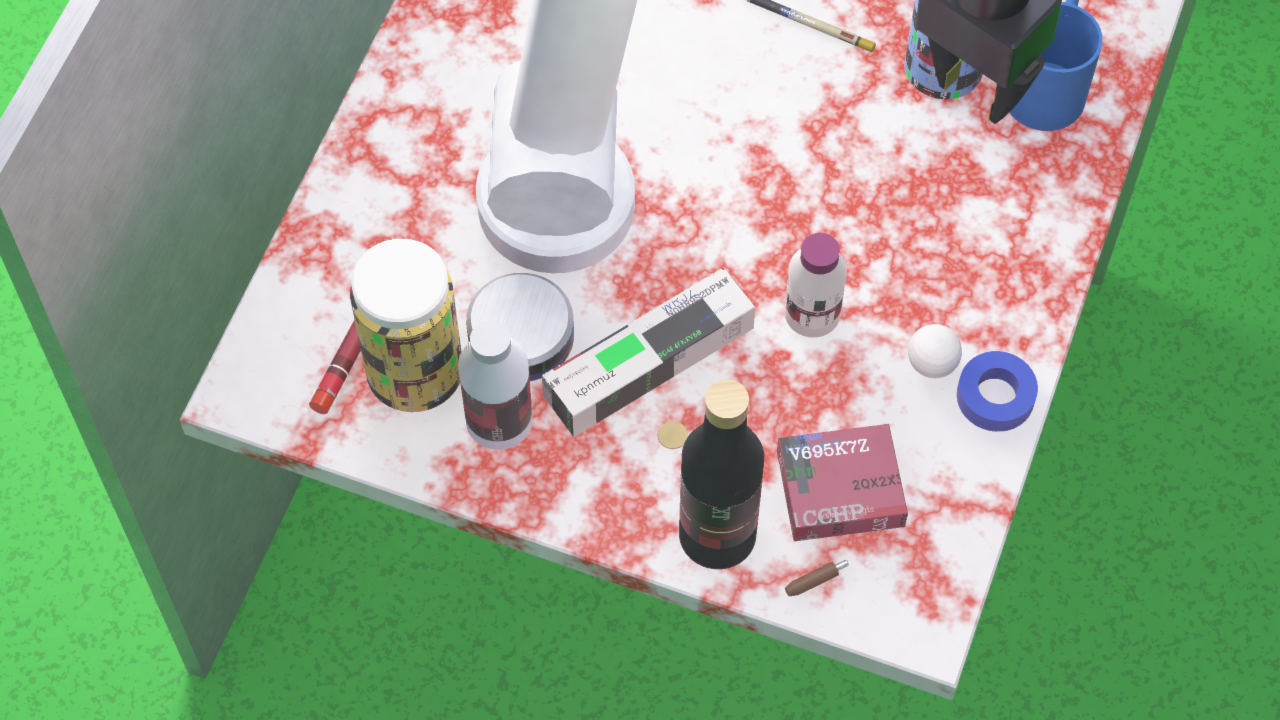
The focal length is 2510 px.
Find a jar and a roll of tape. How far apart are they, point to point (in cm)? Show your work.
Jar: at (406, 325), depth ≈ 185.5 cm
Roll of tape: at (1005, 372), depth ≈ 198.2 cm
Offset across the image ≈ 46.3 cm
Depth offset = 198.2 - 185.5 = 12.7 cm
Total distance = sqrt(offset across the image^2 + depth offset^2) = sqrt(46.3^2 + 12.7^2) = 48.0 cm
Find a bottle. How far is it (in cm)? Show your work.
Position in the image: (815, 286)
Edge pixels: (787, 281), (844, 288)
Apparent size = sqrt((844 - 787)^2 + (288 - 281)^2) = 57 px
Actual size ≈ 4.5 cm
Distance from the camera = focal length * actual size / apparent size = 2510 * 4.5 / 57 = 198.2 cm
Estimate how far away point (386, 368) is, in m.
1.914
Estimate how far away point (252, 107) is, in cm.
214.7
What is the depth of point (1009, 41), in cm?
176.9
